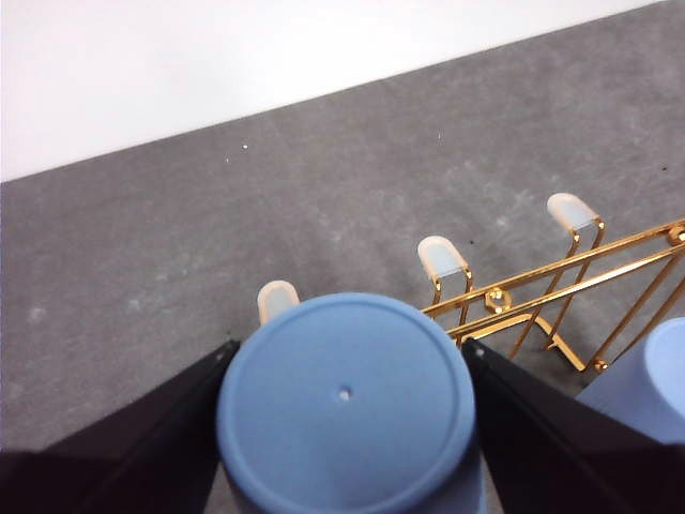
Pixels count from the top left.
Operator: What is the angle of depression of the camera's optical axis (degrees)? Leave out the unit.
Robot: 50
